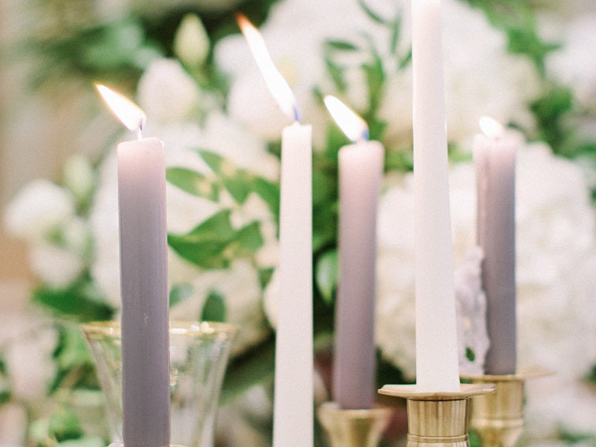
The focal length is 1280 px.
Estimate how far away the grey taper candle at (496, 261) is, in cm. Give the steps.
Edge pixels: (494, 122), (494, 374)
Real size ≈ 12.9 cm
Size in the image = 374 - 122 = 252 px
Distance = focal length · real size / size in the image = 1280 · 12.9 / 252 = 65.5 cm
